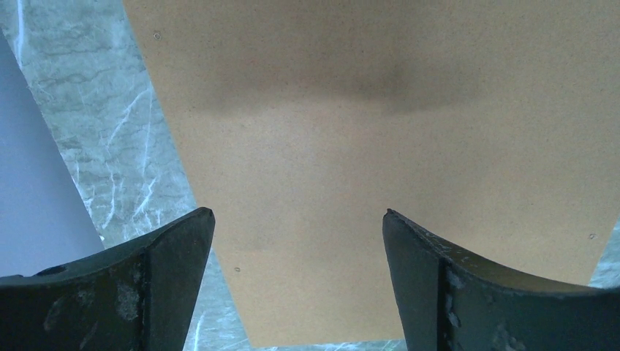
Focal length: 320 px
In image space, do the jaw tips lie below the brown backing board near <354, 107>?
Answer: yes
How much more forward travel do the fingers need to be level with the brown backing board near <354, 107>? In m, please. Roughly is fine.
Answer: 0.08
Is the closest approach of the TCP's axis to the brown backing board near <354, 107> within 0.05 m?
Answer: yes
